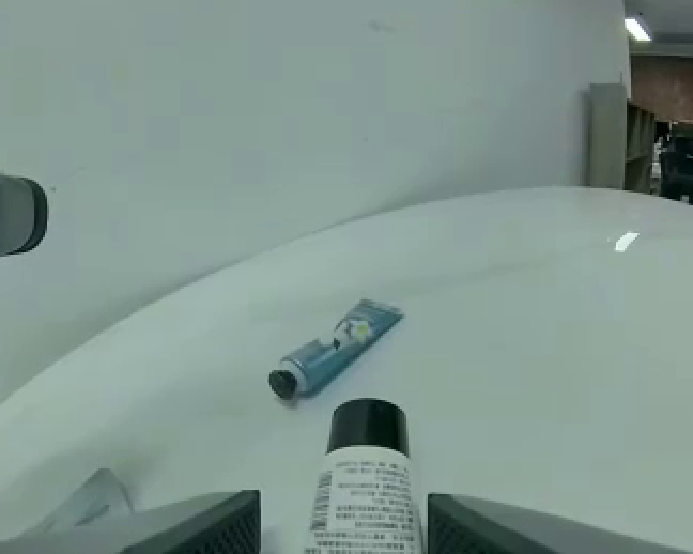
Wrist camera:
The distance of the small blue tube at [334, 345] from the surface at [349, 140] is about 42.3 cm.
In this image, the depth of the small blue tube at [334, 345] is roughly 19.3 cm.
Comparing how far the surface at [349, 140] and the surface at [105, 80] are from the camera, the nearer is the surface at [105, 80].
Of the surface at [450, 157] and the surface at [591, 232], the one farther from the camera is the surface at [450, 157].
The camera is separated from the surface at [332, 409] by 16.4 cm.
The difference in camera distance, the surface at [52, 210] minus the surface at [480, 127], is -38.8 cm.
